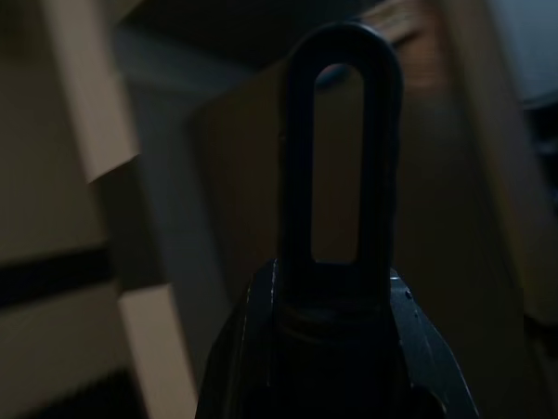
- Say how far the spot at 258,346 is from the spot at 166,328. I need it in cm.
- 70.3 cm
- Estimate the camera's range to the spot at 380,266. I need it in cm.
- 7.3 cm
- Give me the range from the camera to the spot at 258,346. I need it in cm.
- 7.1 cm
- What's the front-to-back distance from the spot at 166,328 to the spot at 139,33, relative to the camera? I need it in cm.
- 15.0 cm
